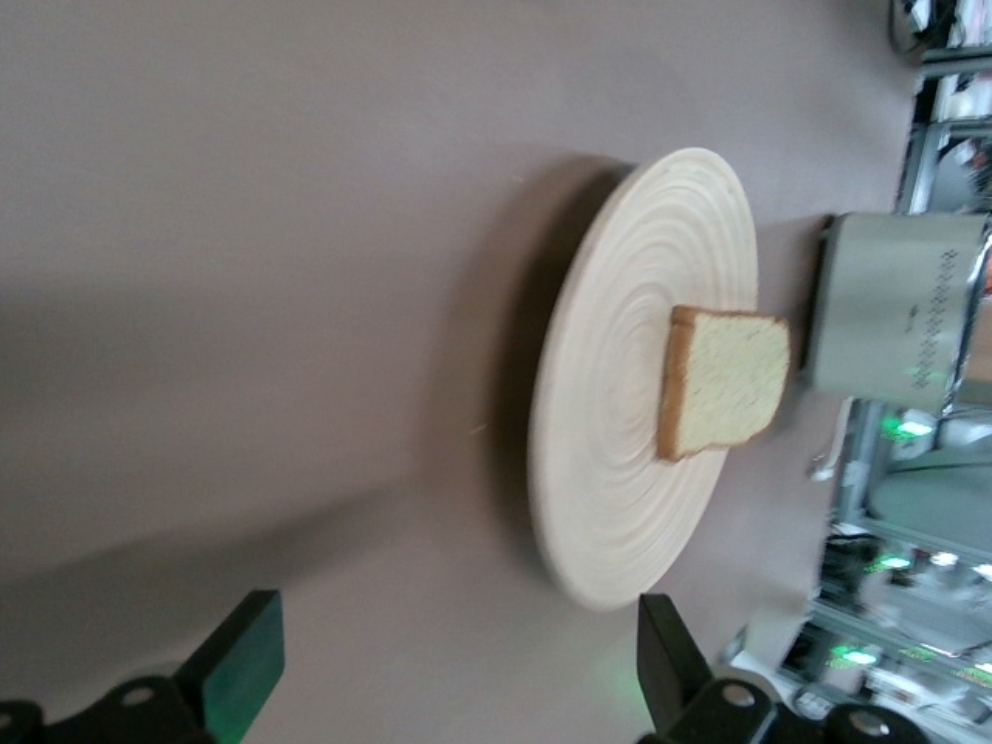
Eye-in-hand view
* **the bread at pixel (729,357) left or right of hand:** Right.
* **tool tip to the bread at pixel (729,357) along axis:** 28cm.
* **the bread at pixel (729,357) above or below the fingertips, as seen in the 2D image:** Above.
